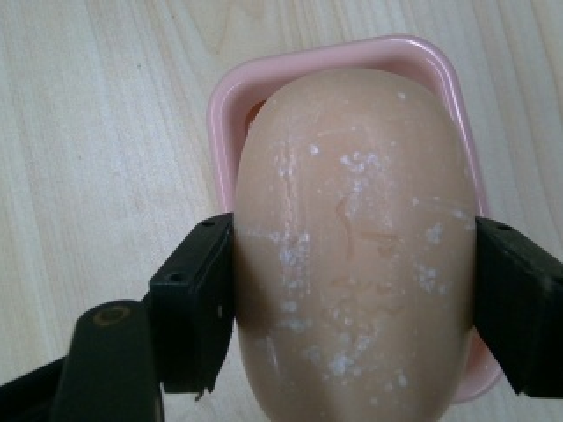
Which is further off, pixel (58,324) or pixel (533,252)? Reply in plain English.
Answer: Pixel (58,324) is further away.
How far is pixel (530,41) from me, looking through this camera? Reply in plain English.
Answer: 15.3cm or so.
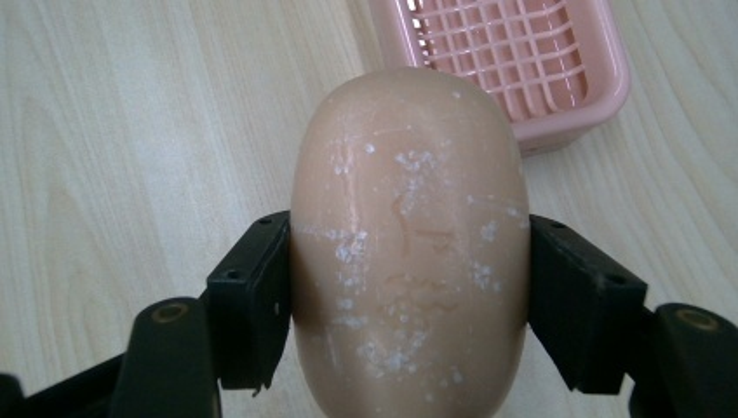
Which is further off, pixel (211,108) or pixel (279,242)? Reply in plain English.
Answer: Pixel (211,108) is further away.
How far is pixel (124,310) from me, looking through this camera? Reply in plain English.
Answer: 16.1cm or so.
